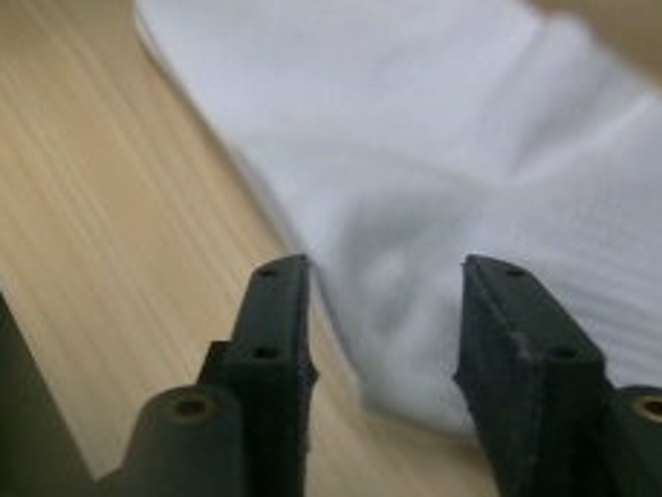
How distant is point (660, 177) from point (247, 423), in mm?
109 millimetres
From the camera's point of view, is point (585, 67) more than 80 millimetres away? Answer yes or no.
Yes
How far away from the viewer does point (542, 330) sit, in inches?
3.1 inches
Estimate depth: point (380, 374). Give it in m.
0.115 metres
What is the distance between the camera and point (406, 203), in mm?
130 millimetres
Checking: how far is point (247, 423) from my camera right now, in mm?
72 millimetres
